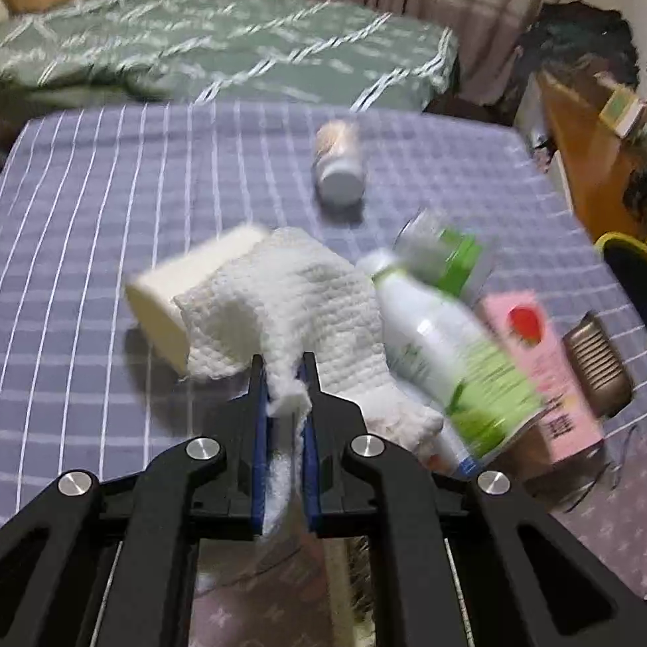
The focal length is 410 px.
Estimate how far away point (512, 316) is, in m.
0.236
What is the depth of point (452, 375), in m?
0.196
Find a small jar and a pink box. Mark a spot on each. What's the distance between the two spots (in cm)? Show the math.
Small jar: pixel (337, 161), depth ~ 34.3 cm
Pink box: pixel (569, 428), depth ~ 18.2 cm
Gap across the image ~ 22.3 cm
Depth gap = 34.3 - 18.2 = 16.1 cm
Distance = sqrt(gap across the image**2 + depth gap**2) = sqrt(22.3**2 + 16.1**2) = 27.5 cm
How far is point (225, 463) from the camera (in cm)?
7.5
